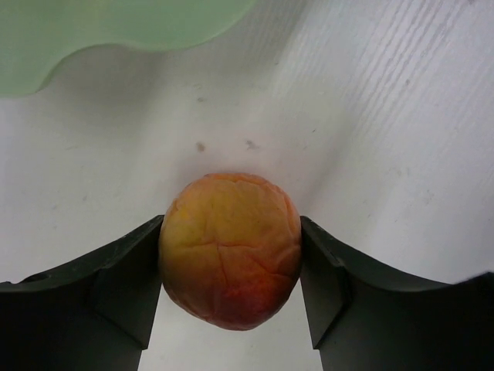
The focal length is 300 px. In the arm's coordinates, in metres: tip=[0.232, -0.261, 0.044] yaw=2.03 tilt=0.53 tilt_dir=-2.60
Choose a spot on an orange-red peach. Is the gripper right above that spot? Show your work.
Orange-red peach: pixel (230, 254)
Where the gripper would land: (231, 223)
Error right in the image ≈ 0.004 m
Error up in the image ≈ 0.009 m, ignoring height (the point only appears below the landing spot because of the viewpoint)
Image right, in the arm's axes = (cos(yaw), sin(yaw)) = (cos(2.03), sin(2.03)) = (-0.443, 0.896)
Image up, in the arm's axes = (-sin(yaw), cos(yaw)) = (-0.896, -0.443)
Move = error right × image right + error up × image up = 0.004 × (-0.443, 0.896) + 0.009 × (-0.896, -0.443) = (-0.010, 0.000) m
New position = tip + move = (0.232, -0.261) + (-0.010, 0.000) = (0.222, -0.261) m
Length of the move = √((-0.010)² + 0.000²) = 0.010 m
Lined up (within 0.02 m)? 0.010 < 0.02, so yes
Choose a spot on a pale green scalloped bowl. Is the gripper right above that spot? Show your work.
Pale green scalloped bowl: pixel (42, 31)
Where the gripper would land: (231, 223)
Error right in the image ≈ -0.054 m
Error up in the image ≈ 0.082 m
Image right, in the arm's axes = (cos(yaw), sin(yaw)) = (cos(2.03), sin(2.03)) = (-0.443, 0.896)
Image up, in the arm's axes = (-sin(yaw), cos(yaw)) = (-0.896, -0.443)
Move = error right × image right + error up × image up = -0.054 × (-0.443, 0.896) + 0.082 × (-0.896, -0.443) = (-0.050, -0.085) m
New position = tip + move = (0.232, -0.261) + (-0.050, -0.085) = (0.182, -0.346) m
Length of the move = √((-0.050)² + (-0.085)²) = 0.099 m
Lined up (within 0.02 m)? 0.099 ≥ 0.02, so no
